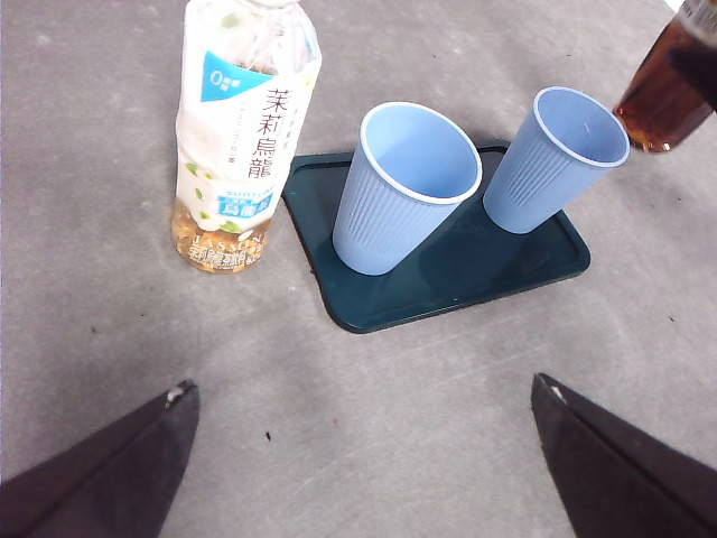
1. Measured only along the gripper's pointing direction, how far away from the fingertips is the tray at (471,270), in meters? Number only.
0.290
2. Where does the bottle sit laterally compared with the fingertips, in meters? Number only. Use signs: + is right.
-0.062
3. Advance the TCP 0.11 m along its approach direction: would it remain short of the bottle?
yes
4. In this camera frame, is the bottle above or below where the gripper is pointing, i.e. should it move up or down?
up
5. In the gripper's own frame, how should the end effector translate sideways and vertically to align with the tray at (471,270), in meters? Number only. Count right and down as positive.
(0.085, 0.077)
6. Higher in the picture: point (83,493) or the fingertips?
the fingertips
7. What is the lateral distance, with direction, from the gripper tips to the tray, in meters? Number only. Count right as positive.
0.085
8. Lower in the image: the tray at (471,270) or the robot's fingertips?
the robot's fingertips
